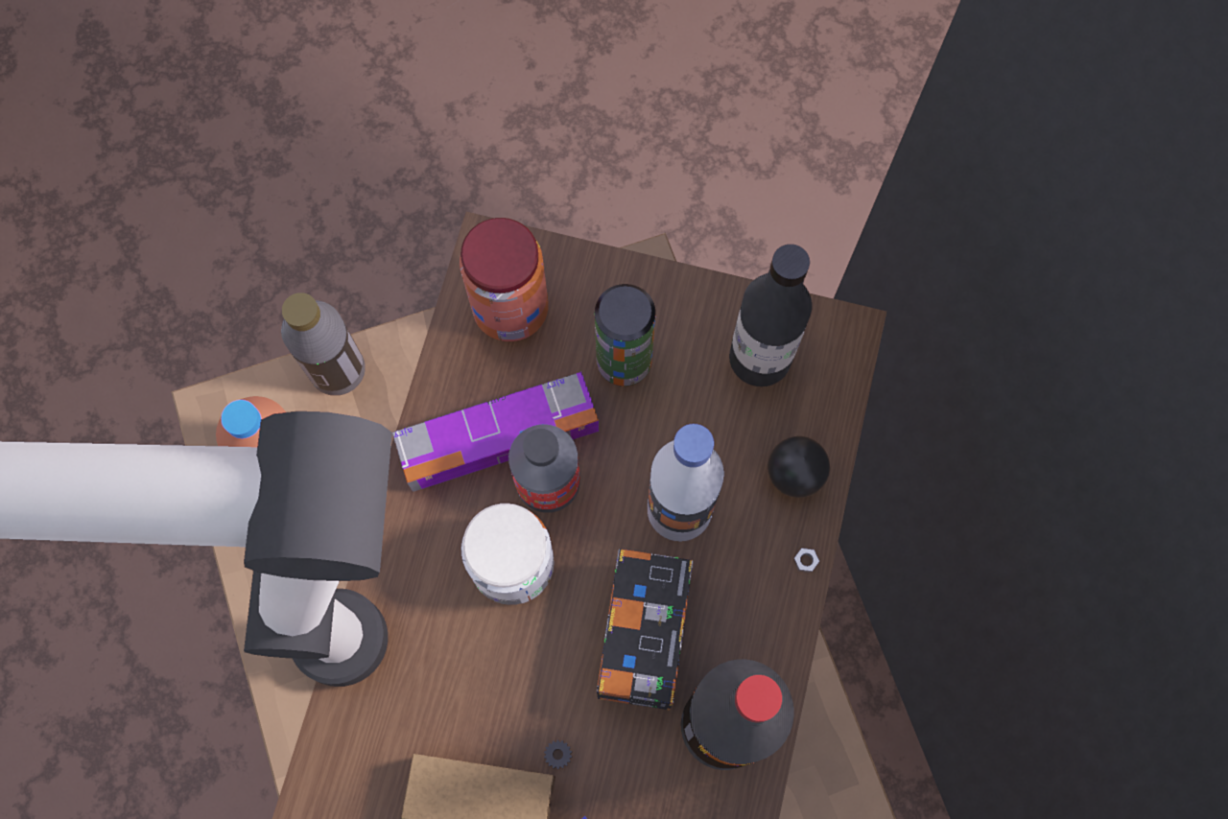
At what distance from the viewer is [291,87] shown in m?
2.39

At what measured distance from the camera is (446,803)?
110.6 centimetres

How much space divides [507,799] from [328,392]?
413mm

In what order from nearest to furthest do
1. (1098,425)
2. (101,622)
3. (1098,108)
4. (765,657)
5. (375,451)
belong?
(375,451), (1098,108), (1098,425), (765,657), (101,622)

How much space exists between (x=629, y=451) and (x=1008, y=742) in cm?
70.3

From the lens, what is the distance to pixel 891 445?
66.33 inches

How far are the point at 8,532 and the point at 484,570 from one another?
0.51 metres

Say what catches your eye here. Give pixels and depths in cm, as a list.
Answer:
- can (625,334): 113.1 cm

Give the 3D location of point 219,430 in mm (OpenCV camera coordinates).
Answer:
(-340, 18, 1135)

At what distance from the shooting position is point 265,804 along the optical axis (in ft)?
6.65

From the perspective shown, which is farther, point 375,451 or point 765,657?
point 765,657

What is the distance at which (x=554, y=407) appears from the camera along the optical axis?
1214 millimetres

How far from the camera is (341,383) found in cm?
122.7

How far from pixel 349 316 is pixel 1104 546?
4.718ft

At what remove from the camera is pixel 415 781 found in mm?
1112

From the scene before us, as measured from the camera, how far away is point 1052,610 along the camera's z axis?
133.1 centimetres

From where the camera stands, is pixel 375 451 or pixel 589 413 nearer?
pixel 375 451

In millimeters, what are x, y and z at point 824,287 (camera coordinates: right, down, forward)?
(363, -211, 2276)
